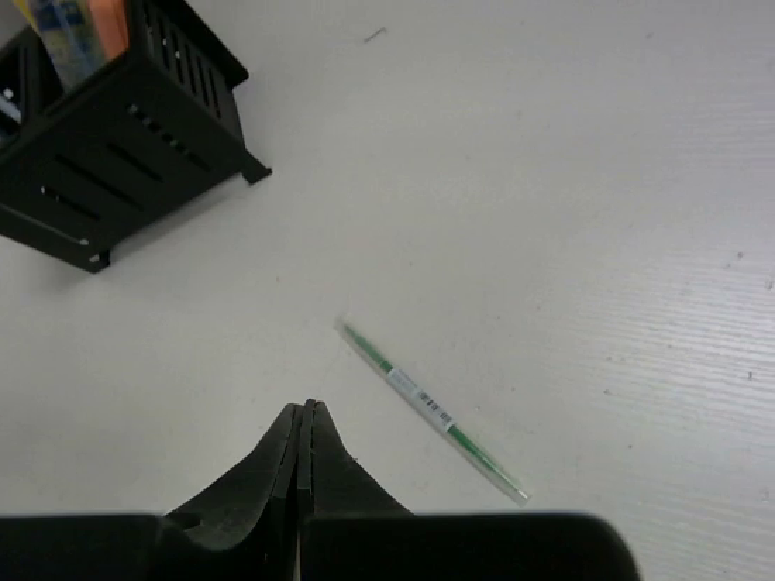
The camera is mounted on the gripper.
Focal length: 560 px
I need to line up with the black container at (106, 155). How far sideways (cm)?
13.7 centimeters to the left.
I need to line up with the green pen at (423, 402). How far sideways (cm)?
6.1 centimeters to the right.
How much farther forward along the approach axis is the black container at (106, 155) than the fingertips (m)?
Still 0.245 meters.
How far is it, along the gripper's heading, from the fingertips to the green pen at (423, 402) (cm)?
9.6 centimeters ahead.
